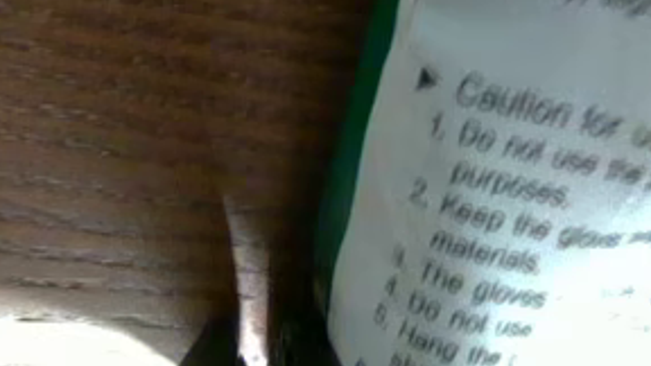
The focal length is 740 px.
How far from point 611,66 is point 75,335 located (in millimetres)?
68

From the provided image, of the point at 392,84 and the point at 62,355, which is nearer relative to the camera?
the point at 392,84

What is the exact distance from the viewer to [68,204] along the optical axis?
8.1 cm

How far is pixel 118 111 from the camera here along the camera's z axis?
77 mm

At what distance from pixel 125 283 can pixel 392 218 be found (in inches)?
1.36

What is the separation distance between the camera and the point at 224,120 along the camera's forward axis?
8.1 centimetres

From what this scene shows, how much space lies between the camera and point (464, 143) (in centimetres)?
7.0

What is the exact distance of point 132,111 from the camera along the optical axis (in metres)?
0.08

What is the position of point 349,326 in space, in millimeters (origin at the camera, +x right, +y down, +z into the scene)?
(2, 16, 84)

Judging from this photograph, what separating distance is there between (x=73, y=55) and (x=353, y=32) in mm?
30

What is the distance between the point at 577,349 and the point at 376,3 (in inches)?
1.77

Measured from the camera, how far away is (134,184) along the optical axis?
0.269 feet

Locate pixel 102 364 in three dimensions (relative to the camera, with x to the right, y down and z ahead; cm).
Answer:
(-2.9, 2.3, 9.4)

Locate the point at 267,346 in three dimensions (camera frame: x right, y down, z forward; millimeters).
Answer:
(-8, 21, 100)

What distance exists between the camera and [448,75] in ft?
0.22

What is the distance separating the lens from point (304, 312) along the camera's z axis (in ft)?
0.31

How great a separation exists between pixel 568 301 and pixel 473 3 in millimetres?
35

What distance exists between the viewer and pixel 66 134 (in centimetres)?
7.7
